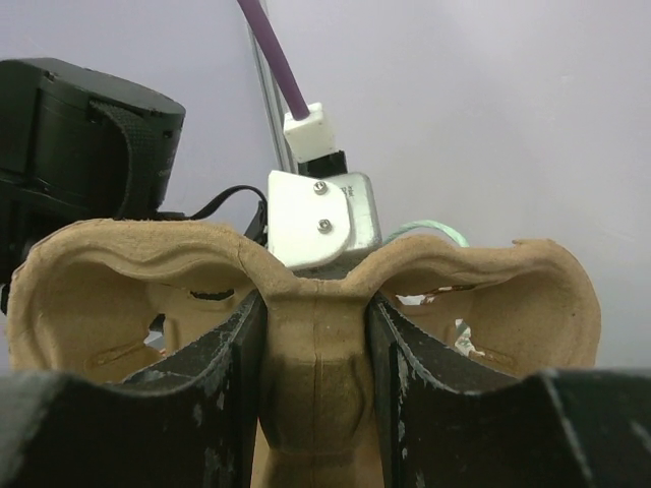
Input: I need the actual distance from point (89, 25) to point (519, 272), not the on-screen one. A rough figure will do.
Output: around 684 millimeters
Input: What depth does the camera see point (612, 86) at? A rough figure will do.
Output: around 336 millimeters
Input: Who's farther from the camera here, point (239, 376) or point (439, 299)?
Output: point (439, 299)
